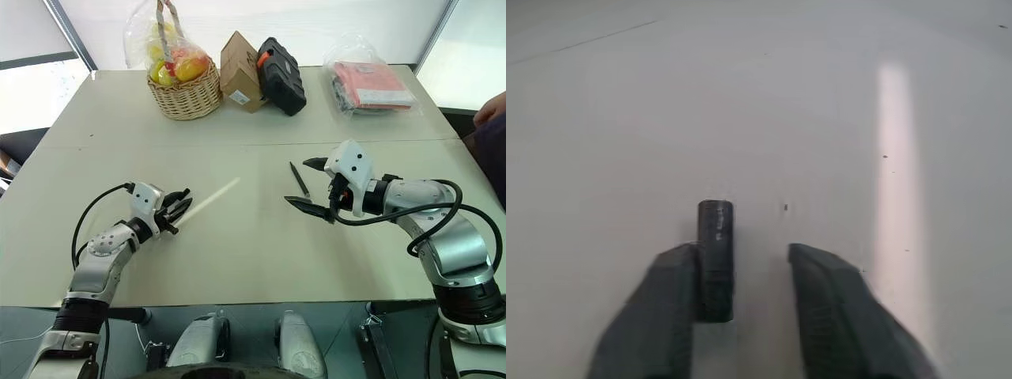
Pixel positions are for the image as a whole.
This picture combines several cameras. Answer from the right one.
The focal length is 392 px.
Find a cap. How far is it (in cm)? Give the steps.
Pixel: (715, 260)
Edge pixels: (715, 200), (715, 322)
Size in the image = 322 - 200 = 122 px
True size ≈ 3.1 cm
Distance = focal length · true size / size in the image = 392 · 3.1 / 122 = 10.0 cm
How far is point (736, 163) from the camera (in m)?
0.131
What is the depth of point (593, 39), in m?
0.205
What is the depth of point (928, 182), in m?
0.120
